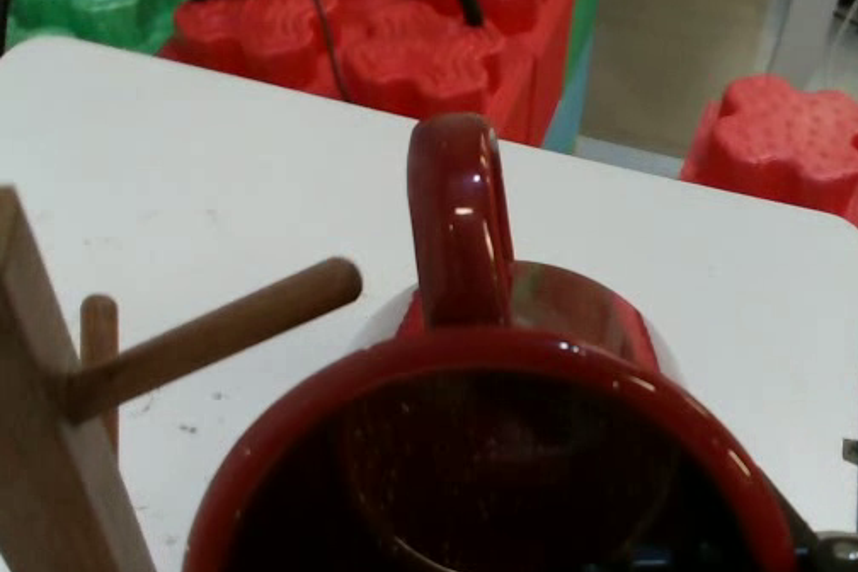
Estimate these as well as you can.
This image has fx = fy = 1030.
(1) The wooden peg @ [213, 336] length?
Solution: Around 2.6 inches.
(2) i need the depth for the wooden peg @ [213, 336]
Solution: Around 7.9 inches.
